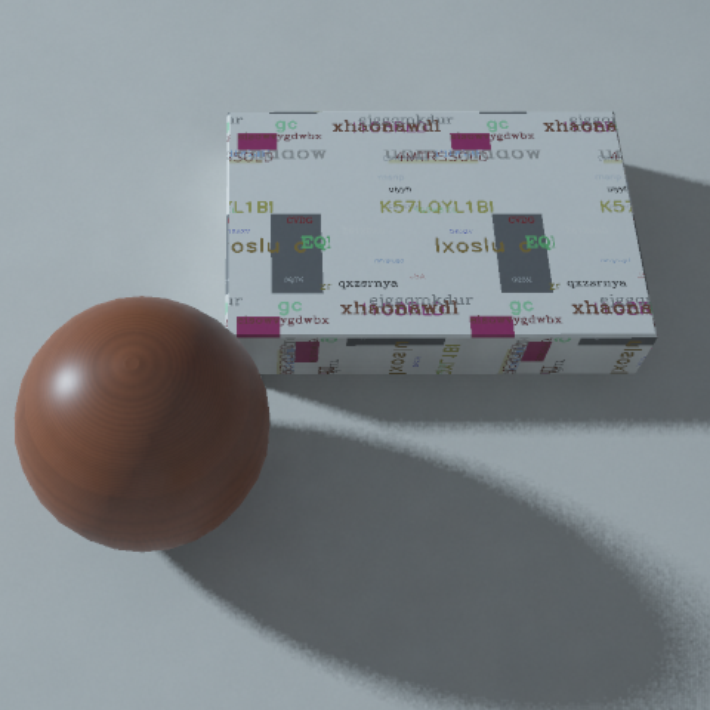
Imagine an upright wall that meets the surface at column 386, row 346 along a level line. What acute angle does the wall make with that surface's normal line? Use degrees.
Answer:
90 deg.
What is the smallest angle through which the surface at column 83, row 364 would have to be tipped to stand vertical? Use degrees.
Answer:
67 deg.
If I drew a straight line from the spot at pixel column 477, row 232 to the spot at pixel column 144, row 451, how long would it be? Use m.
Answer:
0.132 metres.
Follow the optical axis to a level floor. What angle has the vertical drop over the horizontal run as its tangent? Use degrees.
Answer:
61 deg.
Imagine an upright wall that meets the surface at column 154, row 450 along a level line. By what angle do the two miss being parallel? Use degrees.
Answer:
53 deg.
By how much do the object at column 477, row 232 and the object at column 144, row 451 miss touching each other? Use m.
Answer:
0.006 metres.
